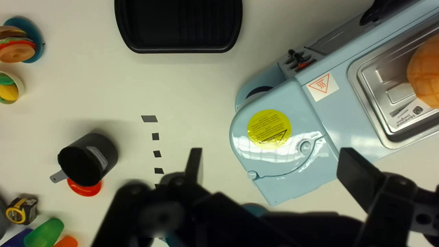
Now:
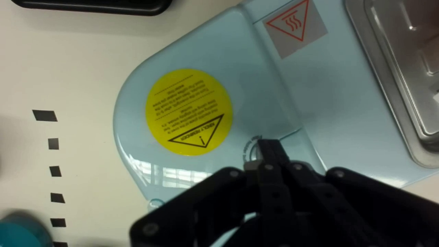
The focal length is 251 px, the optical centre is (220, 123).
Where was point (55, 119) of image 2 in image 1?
[156, 120]
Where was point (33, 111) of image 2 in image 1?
[142, 116]
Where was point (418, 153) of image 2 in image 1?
[386, 142]
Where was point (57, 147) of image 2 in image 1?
[158, 138]
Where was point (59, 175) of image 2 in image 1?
[160, 156]
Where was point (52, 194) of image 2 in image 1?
[155, 168]
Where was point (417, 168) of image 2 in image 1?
[386, 150]
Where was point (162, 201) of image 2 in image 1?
[255, 172]
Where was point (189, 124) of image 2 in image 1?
[269, 134]
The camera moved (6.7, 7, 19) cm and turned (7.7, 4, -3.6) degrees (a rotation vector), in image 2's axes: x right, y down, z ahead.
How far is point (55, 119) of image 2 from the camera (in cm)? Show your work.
Match in image 1: (156, 120)
Lens distortion: small
Corrected for the turn = (156, 120) rotated by (-7.7, -4, 3.6) degrees = (136, 149)
Shift in x = 136 − 55 = 81 px
Pixels from centre = 136 − 220 = -84 px
Depth = (focal length × move right − pixels from centre × move ahead) / shift = (251 × 6.7 − (-84) × 19) / 81 = (1681.7 − (-1596)) / 81 = 3277.7 / 81 = 40.5 cm
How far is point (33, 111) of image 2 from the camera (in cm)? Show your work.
Match in image 1: (142, 116)
Lens distortion: small
Corrected for the turn = (142, 116) rotated by (-7.7, -4, 3.6) degrees = (121, 144)
Shift in x = 121 − 33 = 88 px
Pixels from centre = 121 − 220 = -99 px
Depth = (focal length × move right − pixels from centre × move ahead) / shift = (251 × 6.7 − (-99) × 19) / 88 = (1681.7 − (-1881)) / 88 = 3562.7 / 88 = 40.5 cm
